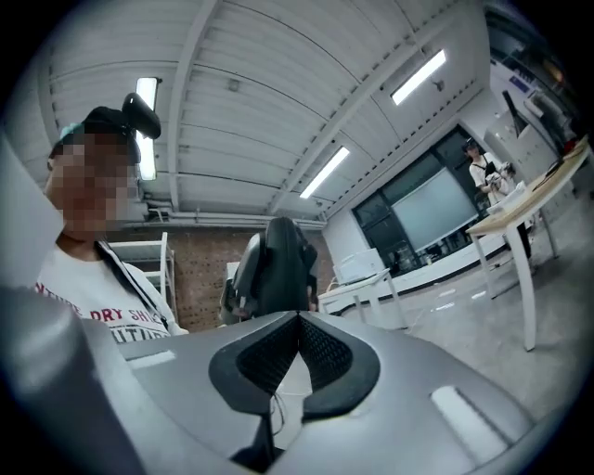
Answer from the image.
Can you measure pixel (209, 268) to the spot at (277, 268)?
Approx. 2.75 m

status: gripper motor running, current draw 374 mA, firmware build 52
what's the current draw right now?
374 mA

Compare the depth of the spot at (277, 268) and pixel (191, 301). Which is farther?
Pixel (191, 301)

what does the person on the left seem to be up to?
standing beside the gripper, maybe recording or testing

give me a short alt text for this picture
a fisheye view over a grey gripper of a room with white tables, a dark chair and two people wearing caps.

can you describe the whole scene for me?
it's a wide fisheye view of an indoor workspace with a white ceiling, long bright lights and a brick-looking wall at the back. a person in a cap and a white printed top is close by on the left, and another person stands near a table on the right. there's a dark chair in the middle, with a whiteboard-like panel by the dark windows and the grey gripper with black fingertips in front.

